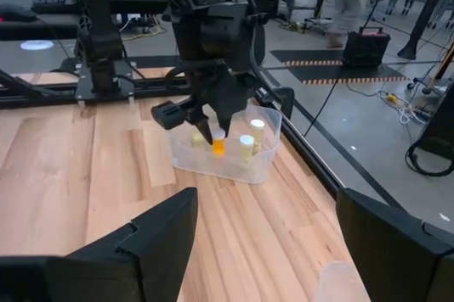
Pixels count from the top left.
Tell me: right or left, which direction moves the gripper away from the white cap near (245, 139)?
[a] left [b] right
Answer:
[b]
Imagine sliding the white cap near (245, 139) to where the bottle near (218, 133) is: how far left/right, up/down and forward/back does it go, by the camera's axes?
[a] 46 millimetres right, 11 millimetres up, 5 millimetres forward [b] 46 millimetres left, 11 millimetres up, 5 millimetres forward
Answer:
[b]
